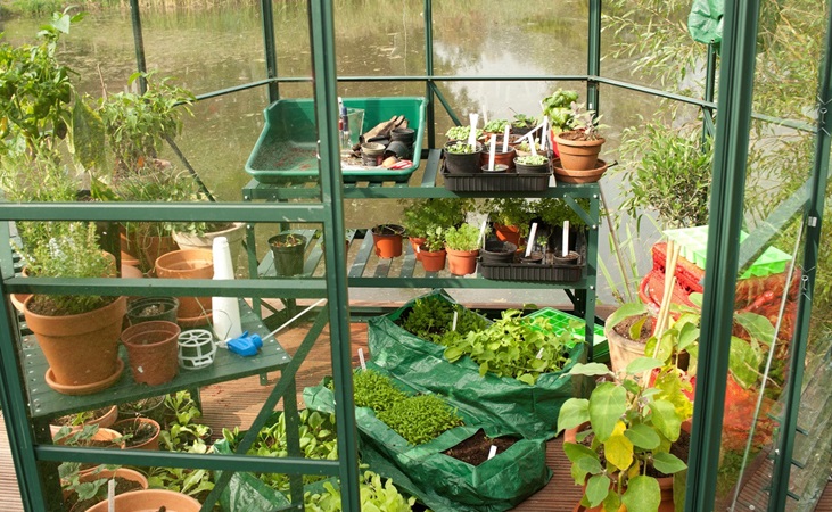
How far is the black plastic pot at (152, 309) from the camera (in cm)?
234.8
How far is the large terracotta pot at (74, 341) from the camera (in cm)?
235.7
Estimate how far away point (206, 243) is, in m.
2.25
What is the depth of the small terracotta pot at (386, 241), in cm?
481.2
